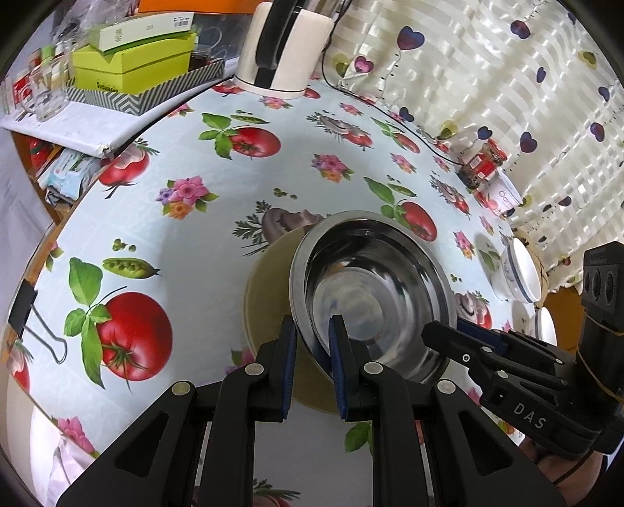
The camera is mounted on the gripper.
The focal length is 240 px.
distance camera to the stainless steel bowl at <374, 288>: 18cm
the oilcloth at <187, 242> ↔ the stainless steel bowl at <374, 288> distance: 16cm
the oilcloth at <187, 242> depth value: 18cm
foreground pick, the flat olive-green plate at <269, 281> vs the point at <166, 195>: the flat olive-green plate at <269, 281>
farther from lens, the point at <184, 326> or the point at <463, 296>: the point at <463, 296>
the point at <271, 466> observed depth: 12cm
estimated depth of the point at <415, 226>: 30cm
camera range to the point at <234, 156>: 25cm
